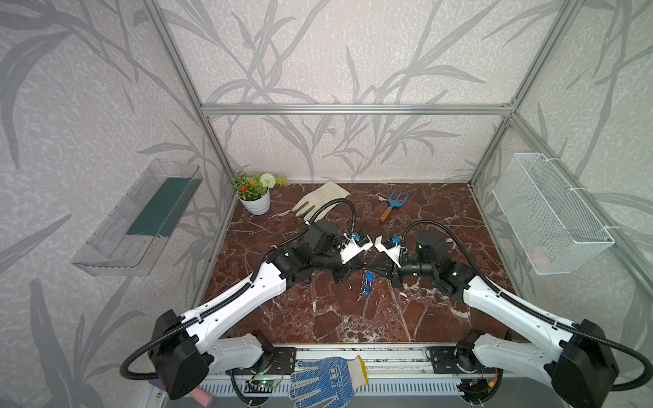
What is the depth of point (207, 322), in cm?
41.9
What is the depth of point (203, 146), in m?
1.029
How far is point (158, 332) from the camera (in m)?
0.416
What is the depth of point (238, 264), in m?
0.962
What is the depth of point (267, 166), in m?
1.210
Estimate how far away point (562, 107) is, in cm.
78.6
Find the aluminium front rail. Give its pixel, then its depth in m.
(394, 372), 0.741 m
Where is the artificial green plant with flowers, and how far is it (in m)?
(252, 186), 0.997 m
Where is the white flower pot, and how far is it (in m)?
(260, 206), 1.059 m
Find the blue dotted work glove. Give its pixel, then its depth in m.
(340, 373), 0.725 m
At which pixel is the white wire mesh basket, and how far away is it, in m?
(559, 231), 0.640 m
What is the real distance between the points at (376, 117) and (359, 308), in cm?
73.7
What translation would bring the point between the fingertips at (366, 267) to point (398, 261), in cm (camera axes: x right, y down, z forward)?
7.4, -3.5, -8.2
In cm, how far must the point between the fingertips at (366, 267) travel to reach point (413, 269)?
13.9
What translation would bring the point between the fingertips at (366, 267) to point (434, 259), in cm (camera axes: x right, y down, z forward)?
15.2, -4.9, -12.3
